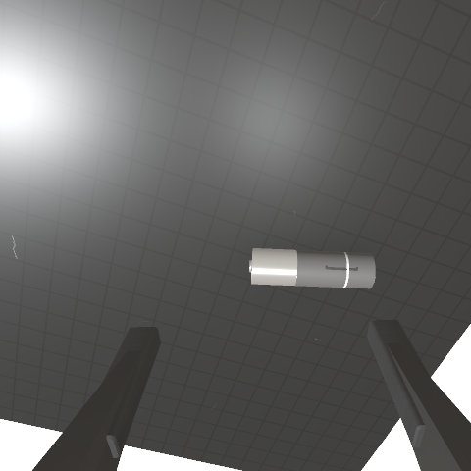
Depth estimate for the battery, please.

18.9 cm

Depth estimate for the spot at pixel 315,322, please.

22.8 cm

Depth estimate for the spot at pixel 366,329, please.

23.1 cm

